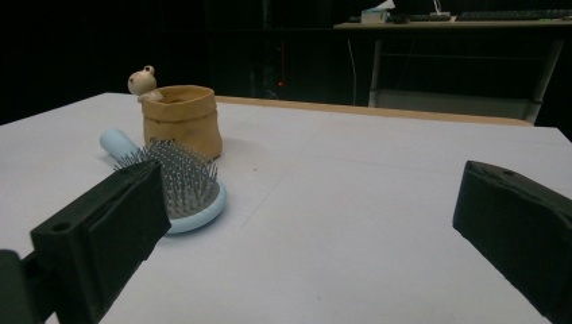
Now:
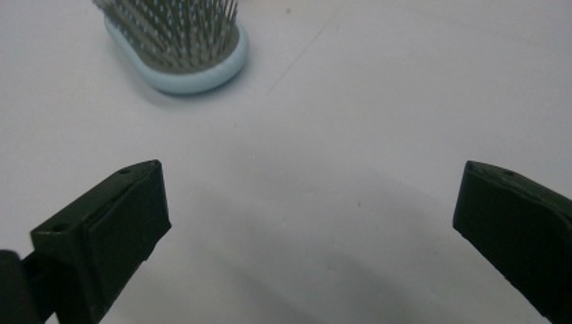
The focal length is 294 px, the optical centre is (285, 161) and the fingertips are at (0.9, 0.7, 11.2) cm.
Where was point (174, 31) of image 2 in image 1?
[173, 189]
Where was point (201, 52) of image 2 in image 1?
[192, 201]
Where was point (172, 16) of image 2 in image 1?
[172, 180]
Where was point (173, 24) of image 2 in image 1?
[173, 185]
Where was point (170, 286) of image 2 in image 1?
out of view
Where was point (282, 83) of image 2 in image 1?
[253, 218]
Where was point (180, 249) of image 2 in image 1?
out of view
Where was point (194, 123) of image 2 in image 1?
[186, 253]
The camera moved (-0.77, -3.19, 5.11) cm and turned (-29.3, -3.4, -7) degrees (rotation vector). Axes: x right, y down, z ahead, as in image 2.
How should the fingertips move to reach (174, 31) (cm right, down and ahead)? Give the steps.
Same point in image 1: (173, 189)
Lens distortion: small
Corrected for the turn = (173, 189) rotated by (29.3, 3.4, 7) degrees = (190, 18)
Shift in x = 190 − 174 = 16 px
Pixels from centre = 190 − 285 = -95 px
Depth = (focal length × move right − pixels from centre × move ahead) / shift = (294 × (-0.77) − (-95) × 5.11) / 16 = (-226.38 − (-485.45)) / 16 = 259.07 / 16 = 16.2 cm
Right of the camera = (x − centre x) × depth / focal length = (174 − 285) × 16.2 / 294 = -6.1 cm
Down from the camera = (y − centre y) × depth / focal length = (31 − 161) × 16.2 / 294 = -7.2 cm
From the fingertips = (right, down, depth) − fingertips = (-6.1, -7.2, 16.2) − (0.9, 0.7, 11.2) = (-7.0, -7.9, 5.0) cm
If I closed now, would that point be between the fingertips? no
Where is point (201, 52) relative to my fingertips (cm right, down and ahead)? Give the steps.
Same point in image 1: (192, 201)
Lens distortion: small
Corrected for the turn = (192, 201) rotated by (29.3, 3.4, 7) degrees = (210, 34)
Shift in y = 34 − 52 = -18 px
Pixels from centre = 34 − 161 = -127 px
Depth = (focal length × move down − pixels from centre × move ahead) / shift = (294 × (-3.19) − (-127) × 5.11) / (-18) = (-937.86 − (-648.97)) / (-18) = -288.89 / (-18) = 16.0 cm
Right of the camera = (x − centre x) × depth / focal length = (201 − 285) × 16.0 / 294 = -4.6 cm
Down from the camera = (y − centre y) × depth / focal length = (52 − 161) × 16.0 / 294 = -5.9 cm
From the fingertips = (right, down, depth) − fingertips = (-4.6, -5.9, 16.0) − (0.9, 0.7, 11.2) = (-5.5, -6.6, 4.8) cm
If I closed now, would that point be between the fingertips? no
